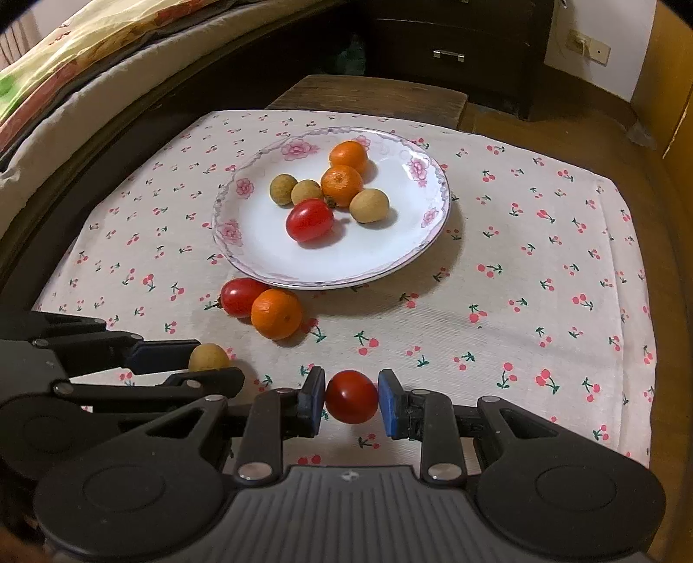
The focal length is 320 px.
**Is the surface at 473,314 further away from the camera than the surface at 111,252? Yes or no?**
no

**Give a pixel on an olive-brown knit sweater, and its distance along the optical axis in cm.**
This photo doesn't show any olive-brown knit sweater.

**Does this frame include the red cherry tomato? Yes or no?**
yes

